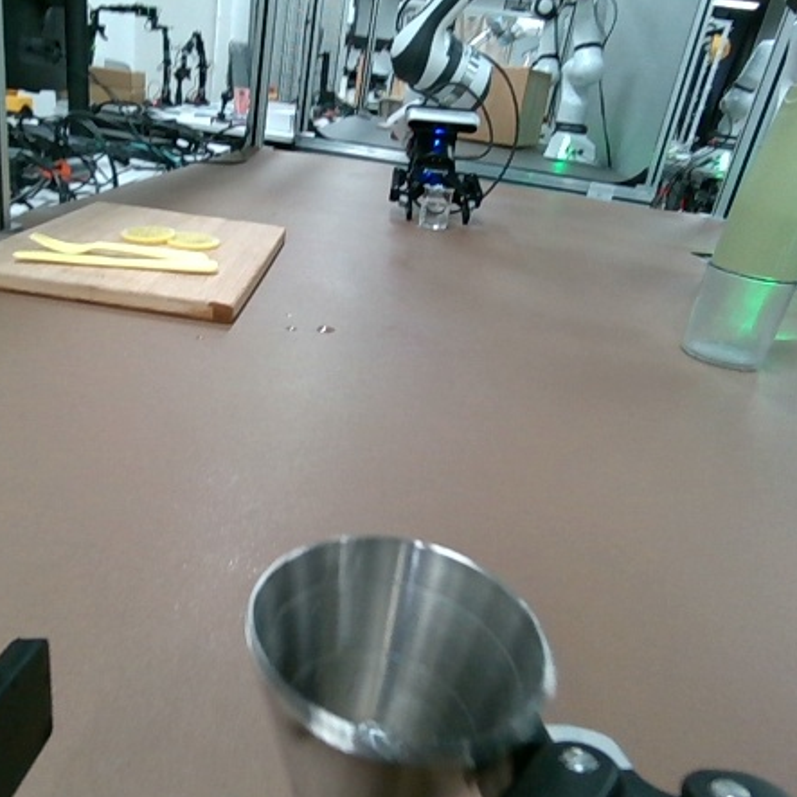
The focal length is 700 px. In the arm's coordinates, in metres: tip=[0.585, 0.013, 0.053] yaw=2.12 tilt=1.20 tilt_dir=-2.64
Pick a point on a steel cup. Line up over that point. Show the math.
Steel cup: pixel (402, 662)
Going straight down, the gripper lands: below the image
Error right in the image ≈ 0.032 m
Error up in the image ≈ -0.009 m (as if seen from straight overhead; perspective puts the point's pixel above the landing spot)
Image right, in the arm's axes = (cos(yaw), sin(yaw)) = (cos(2.12), sin(2.12)) = (-0.522, 0.853)
Image up, in the arm's axes = (-sin(yaw), cos(yaw)) = (-0.853, -0.522)
Move = error right × image right + error up × image up = 0.032 × (-0.522, 0.853) + (-0.009) × (-0.853, -0.522) = (-0.009, 0.032) m
Target = tip + move = (0.585, 0.013) + (-0.009, 0.032) = (0.576, 0.045) m
Length of the move = √((-0.009)² + 0.032²) = 0.033 m
Lined up already (within 0.02 m)? 0.033 ≥ 0.02, so no
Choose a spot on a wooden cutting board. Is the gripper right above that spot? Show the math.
Wooden cutting board: pixel (153, 290)
Going straight down, the gripper lands: below the image
Error right in the image ≈ -0.102 m
Error up in the image ≈ 0.427 m
Image right, in the arm's axes = (cos(yaw), sin(yaw)) = (cos(2.12), sin(2.12)) = (-0.522, 0.853)
Image up, in the arm's axes = (-sin(yaw), cos(yaw)) = (-0.853, -0.522)
Move = error right × image right + error up × image up = -0.102 × (-0.522, 0.853) + 0.427 × (-0.853, -0.522) = (-0.311, -0.310) m
Target = tip + move = (0.585, 0.013) + (-0.311, -0.310) = (0.274, -0.297) m
Length of the move = √((-0.311)² + (-0.310)²) = 0.439 m
Lined up (within 0.02 m)? 0.439 ≥ 0.02, so no
